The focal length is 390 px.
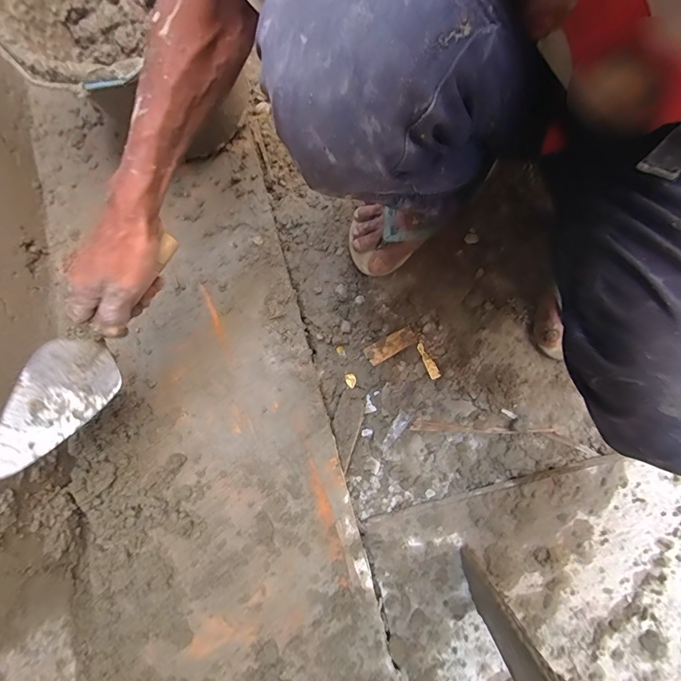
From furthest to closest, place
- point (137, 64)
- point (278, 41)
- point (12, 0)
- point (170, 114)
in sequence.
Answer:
point (12, 0) → point (137, 64) → point (170, 114) → point (278, 41)

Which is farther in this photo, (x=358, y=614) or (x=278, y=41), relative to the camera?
(x=358, y=614)

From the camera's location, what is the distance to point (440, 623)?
50.8 centimetres

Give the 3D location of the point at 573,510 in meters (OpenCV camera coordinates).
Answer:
(0.305, 0.223, 0.513)

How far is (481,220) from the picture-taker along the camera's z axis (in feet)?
2.117

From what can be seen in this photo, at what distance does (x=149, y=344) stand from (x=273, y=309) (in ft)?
0.609

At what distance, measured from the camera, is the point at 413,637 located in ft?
1.661

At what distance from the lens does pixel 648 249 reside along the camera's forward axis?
24.7 centimetres

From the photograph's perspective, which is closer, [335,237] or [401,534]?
[401,534]

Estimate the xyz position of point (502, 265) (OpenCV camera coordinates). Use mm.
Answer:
(257, -119, 619)

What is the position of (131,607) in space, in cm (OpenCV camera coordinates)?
(-26.1, 33.3, 48.9)

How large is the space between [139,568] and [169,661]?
0.119 m

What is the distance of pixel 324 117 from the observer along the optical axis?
20.7 cm

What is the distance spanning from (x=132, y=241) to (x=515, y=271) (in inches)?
20.92

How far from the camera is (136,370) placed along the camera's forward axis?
1.848ft

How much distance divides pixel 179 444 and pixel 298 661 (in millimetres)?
310

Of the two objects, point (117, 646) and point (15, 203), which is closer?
point (117, 646)

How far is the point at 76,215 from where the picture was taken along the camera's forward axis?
0.620m

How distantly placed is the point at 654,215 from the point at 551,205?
411mm

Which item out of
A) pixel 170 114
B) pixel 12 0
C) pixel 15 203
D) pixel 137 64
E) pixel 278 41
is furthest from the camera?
pixel 15 203

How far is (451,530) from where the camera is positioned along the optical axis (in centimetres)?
52.4

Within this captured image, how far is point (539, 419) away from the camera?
56.9cm

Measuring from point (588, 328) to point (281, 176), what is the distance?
0.559m
